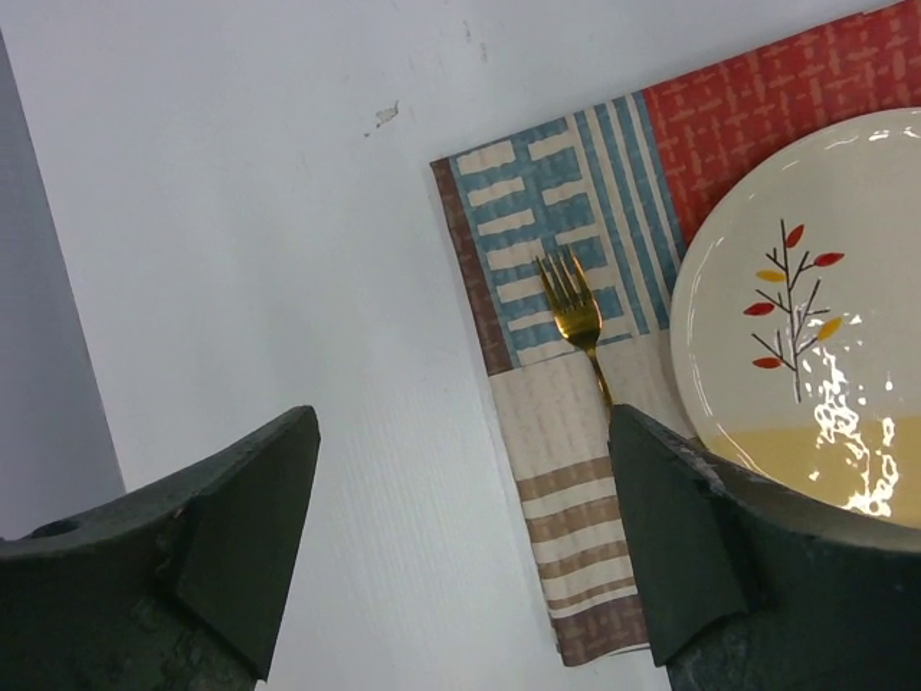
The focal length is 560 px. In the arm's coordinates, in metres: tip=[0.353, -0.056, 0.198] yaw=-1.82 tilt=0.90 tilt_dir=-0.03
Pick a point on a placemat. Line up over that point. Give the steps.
Placemat: pixel (619, 180)
Spot straight below the gripper: (547, 373)
Offset right in the image ≈ 0.040 m
Offset up in the image ≈ 0.106 m
Image right, in the arm's axes = (cos(yaw), sin(yaw)) = (cos(-1.82), sin(-1.82)) = (-0.247, -0.969)
Image up, in the arm's axes = (-sin(yaw), cos(yaw)) = (0.969, -0.247)
Move = offset right × image right + offset up × image up = 0.040 × (-0.247, -0.969) + 0.106 × (0.969, -0.247) = (0.093, -0.065) m
Goal = tip + move = (0.353, -0.056) + (0.093, -0.065) = (0.446, -0.121) m
Length of the move = √(0.093² + (-0.065)²) = 0.113 m
Lined up before the move (within 0.02 m)? 0.113 ≥ 0.02, so no
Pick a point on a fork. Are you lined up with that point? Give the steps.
Fork: pixel (573, 305)
Spot straight below the gripper: (547, 373)
Offset right in the image ≈ 0.015 m
Offset up in the image ≈ 0.039 m
Image right, in the arm's axes = (cos(yaw), sin(yaw)) = (cos(-1.82), sin(-1.82)) = (-0.247, -0.969)
Image up, in the arm's axes = (-sin(yaw), cos(yaw)) = (0.969, -0.247)
Move = offset right × image right + offset up × image up = 0.015 × (-0.247, -0.969) + 0.039 × (0.969, -0.247) = (0.034, -0.024) m
Goal = tip + move = (0.353, -0.056) + (0.034, -0.024) = (0.387, -0.080) m
Length of the move = √(0.034² + (-0.024)²) = 0.042 m
Lined up (within 0.02 m)? 0.042 ≥ 0.02, so no
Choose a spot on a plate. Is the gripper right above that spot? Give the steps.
Plate: pixel (797, 298)
Spot straight below the gripper: (547, 373)
Offset right in the image ≈ 0.128 m
Offset up in the image ≈ 0.040 m
Image right, in the arm's axes = (cos(yaw), sin(yaw)) = (cos(-1.82), sin(-1.82)) = (-0.247, -0.969)
Image up, in the arm's axes = (-sin(yaw), cos(yaw)) = (0.969, -0.247)
Move = offset right × image right + offset up × image up = 0.128 × (-0.247, -0.969) + 0.040 × (0.969, -0.247) = (0.007, -0.134) m
Goal = tip + move = (0.353, -0.056) + (0.007, -0.134) = (0.360, -0.190) m
Length of the move = √(0.007² + (-0.134)²) = 0.134 m
Lined up (within 0.02 m)? 0.134 ≥ 0.02, so no
